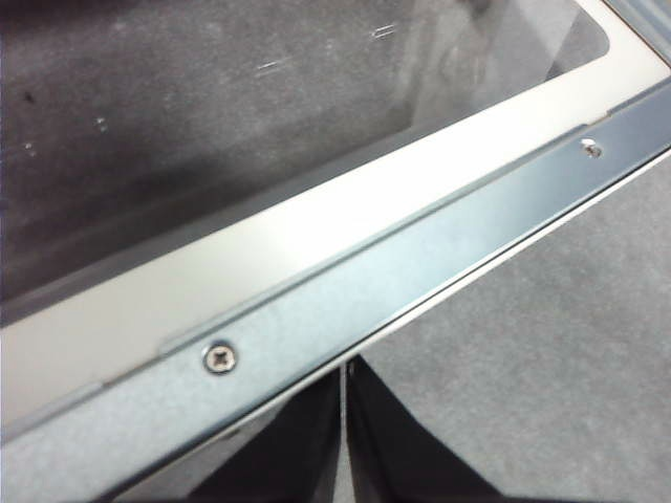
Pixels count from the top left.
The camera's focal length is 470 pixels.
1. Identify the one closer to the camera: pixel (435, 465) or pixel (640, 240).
Pixel (435, 465) is the nearer one.
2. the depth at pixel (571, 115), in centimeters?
13.8cm or so.
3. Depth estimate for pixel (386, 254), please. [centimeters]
10.9cm.
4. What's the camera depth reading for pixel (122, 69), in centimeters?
23.4cm, roughly.
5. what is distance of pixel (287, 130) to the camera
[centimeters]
Around 23.7cm.
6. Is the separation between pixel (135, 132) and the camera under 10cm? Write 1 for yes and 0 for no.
0
